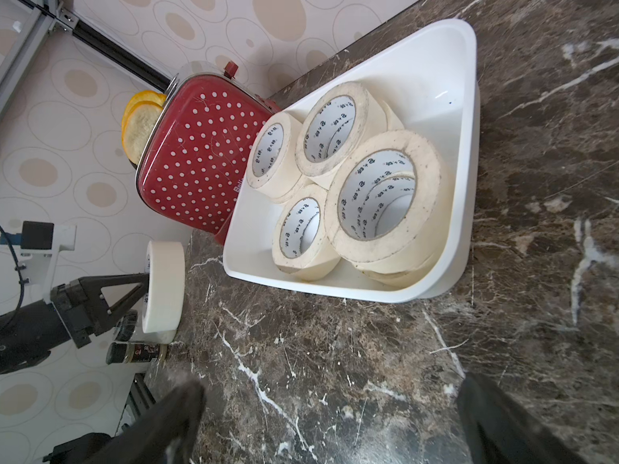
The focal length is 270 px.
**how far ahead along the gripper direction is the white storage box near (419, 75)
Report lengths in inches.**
Approximately 10.9in.

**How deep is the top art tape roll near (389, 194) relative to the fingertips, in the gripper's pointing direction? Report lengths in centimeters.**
22.5cm.

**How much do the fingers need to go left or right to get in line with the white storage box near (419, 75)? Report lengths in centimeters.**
Around 9.1cm right.

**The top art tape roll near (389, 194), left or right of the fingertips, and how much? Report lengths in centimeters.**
From here, 5.9cm right.

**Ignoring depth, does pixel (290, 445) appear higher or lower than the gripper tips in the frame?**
Pixel (290, 445) is lower in the frame.

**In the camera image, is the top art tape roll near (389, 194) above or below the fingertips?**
The top art tape roll near (389, 194) appears above the fingertips in the camera image.

